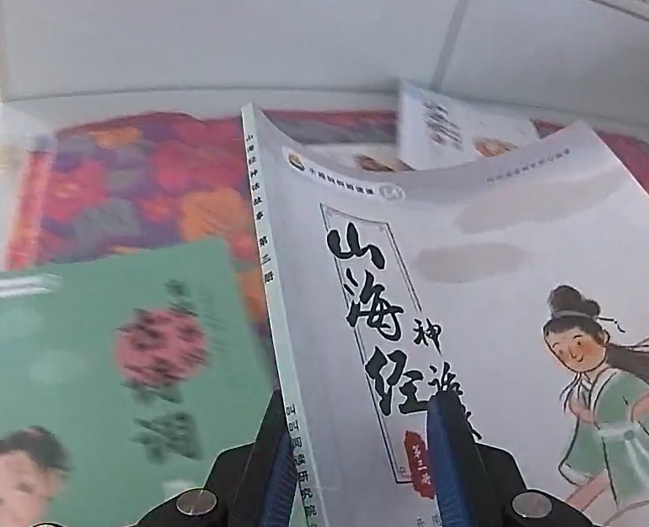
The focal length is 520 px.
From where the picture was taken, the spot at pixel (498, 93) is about sixty-one centimetres away.
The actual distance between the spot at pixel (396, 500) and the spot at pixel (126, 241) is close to twenty-eight centimetres.
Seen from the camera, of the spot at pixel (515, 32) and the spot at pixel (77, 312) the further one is the spot at pixel (515, 32).
